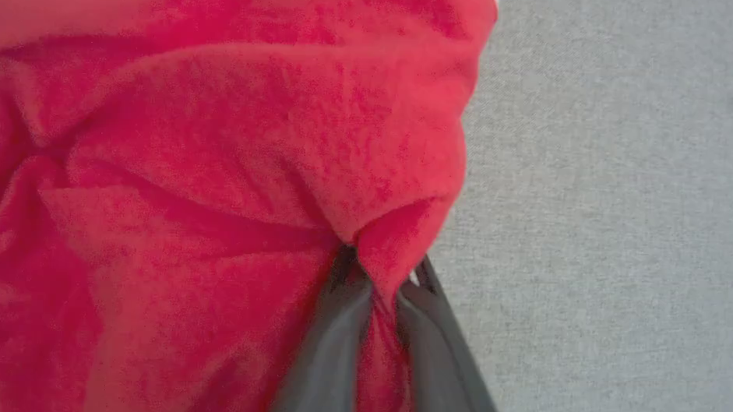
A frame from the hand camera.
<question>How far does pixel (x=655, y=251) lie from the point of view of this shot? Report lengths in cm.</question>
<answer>19.4 cm</answer>
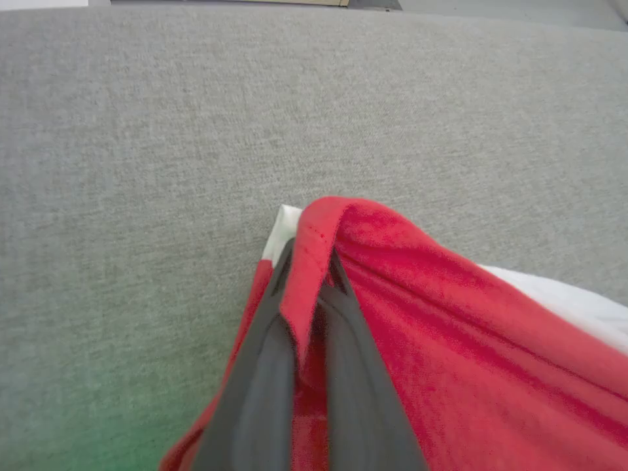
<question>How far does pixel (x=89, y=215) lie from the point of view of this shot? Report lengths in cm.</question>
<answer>8.3 cm</answer>
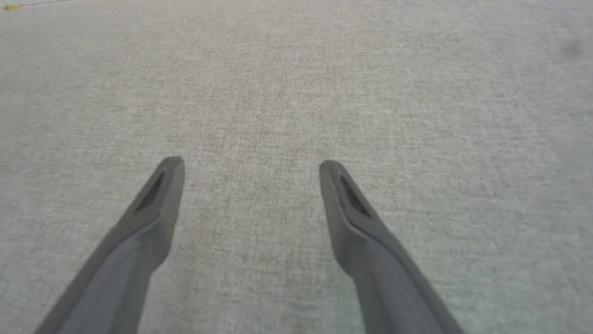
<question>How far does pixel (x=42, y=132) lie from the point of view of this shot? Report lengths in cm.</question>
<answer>15.3 cm</answer>
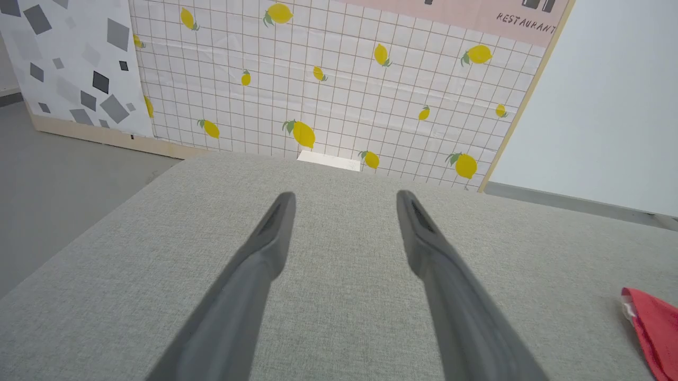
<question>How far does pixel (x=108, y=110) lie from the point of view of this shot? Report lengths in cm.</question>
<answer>86.4 cm</answer>
